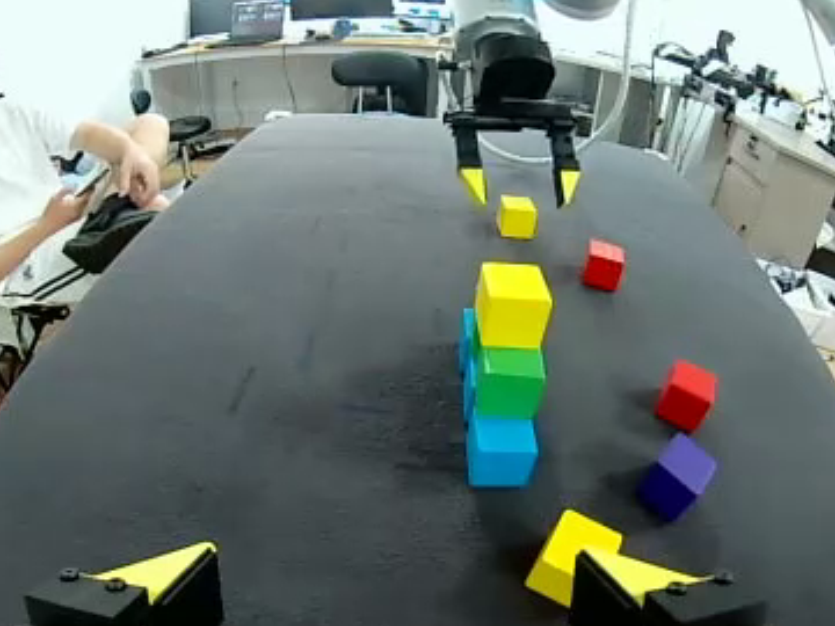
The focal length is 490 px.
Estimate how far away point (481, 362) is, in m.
0.236
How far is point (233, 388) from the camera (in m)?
0.293
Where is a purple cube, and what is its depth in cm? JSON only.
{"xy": [673, 485], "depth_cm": 22.0}
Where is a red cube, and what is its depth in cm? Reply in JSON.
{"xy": [687, 397], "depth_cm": 26.4}
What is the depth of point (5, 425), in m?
0.257
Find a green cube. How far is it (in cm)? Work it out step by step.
Pixel: (506, 374)
Edge pixels: (510, 348), (510, 418)
Apparent size = 418 - 348 = 70 px
Actual size ≈ 3.5 cm
Distance = focal length × actual size / apparent size = 490 × 3.5 / 70 = 24.5 cm
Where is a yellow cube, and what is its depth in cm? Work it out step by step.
Pixel: (513, 300)
Edge pixels: (476, 304), (550, 304)
Apparent size = 550 - 476 = 74 px
Actual size ≈ 3.5 cm
Distance = focal length × actual size / apparent size = 490 × 3.5 / 74 = 23.2 cm
